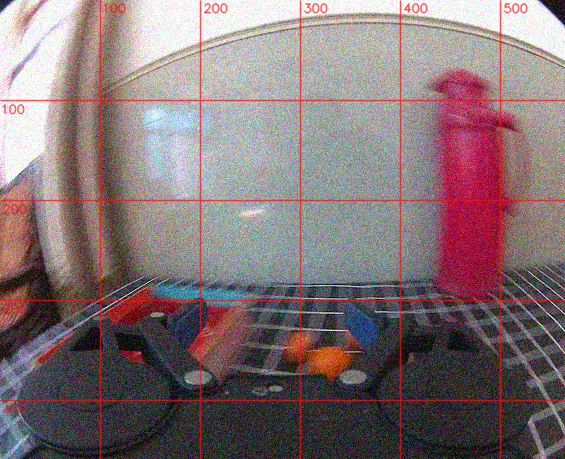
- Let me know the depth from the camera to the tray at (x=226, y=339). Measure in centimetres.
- Around 27.5 cm.
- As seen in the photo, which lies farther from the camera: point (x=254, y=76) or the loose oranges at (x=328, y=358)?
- Point (x=254, y=76).
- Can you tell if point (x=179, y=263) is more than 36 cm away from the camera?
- Yes.
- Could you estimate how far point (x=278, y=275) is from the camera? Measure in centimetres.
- Around 54.9 cm.
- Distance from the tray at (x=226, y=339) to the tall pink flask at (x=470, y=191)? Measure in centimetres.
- Around 40.5 cm.
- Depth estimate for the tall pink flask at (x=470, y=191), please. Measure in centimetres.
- Around 32.3 cm.
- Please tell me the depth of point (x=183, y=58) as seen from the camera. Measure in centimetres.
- Around 48.5 cm.
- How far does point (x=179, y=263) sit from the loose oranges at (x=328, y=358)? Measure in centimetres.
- Around 47.5 cm.
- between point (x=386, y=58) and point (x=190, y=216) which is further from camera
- Point (x=190, y=216).
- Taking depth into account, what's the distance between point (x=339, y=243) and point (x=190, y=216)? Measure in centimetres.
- Around 32.9 cm.
